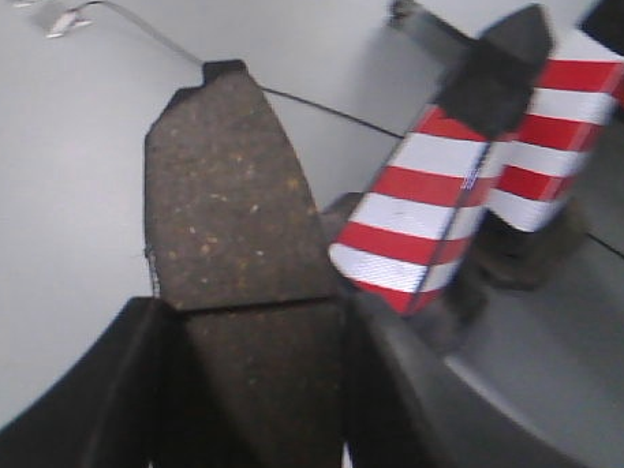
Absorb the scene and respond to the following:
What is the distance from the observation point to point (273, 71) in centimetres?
185.4

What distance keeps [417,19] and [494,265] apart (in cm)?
99.6

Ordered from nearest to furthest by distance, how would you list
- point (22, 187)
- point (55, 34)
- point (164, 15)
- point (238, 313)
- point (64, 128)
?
point (238, 313) → point (22, 187) → point (64, 128) → point (55, 34) → point (164, 15)

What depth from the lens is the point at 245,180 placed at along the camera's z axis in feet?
0.475

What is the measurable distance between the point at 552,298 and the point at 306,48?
957mm

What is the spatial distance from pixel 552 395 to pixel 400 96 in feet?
2.943

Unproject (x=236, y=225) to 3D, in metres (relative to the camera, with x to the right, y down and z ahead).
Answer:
(-0.016, -0.002, 0.139)

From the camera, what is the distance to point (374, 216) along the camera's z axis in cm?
124.7

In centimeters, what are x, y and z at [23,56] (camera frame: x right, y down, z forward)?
(-73.9, -45.4, 164.5)

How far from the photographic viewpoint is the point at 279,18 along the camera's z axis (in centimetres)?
201.7

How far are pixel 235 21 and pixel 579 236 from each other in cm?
110.7

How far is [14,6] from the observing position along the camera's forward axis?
5.751ft

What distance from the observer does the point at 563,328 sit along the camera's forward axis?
5.005ft

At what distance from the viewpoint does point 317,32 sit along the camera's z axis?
2.017 metres

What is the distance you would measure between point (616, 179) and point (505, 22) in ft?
3.461

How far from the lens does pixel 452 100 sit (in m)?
1.049

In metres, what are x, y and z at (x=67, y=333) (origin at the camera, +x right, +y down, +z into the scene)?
(-0.448, 0.183, 1.224)

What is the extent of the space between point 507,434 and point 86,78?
172.5 centimetres

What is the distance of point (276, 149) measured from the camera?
15.0 centimetres

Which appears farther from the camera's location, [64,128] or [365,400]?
[64,128]

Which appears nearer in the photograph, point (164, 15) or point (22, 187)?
point (22, 187)

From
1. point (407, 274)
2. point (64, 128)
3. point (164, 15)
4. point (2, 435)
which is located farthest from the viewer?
point (164, 15)

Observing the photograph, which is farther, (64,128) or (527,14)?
(64,128)
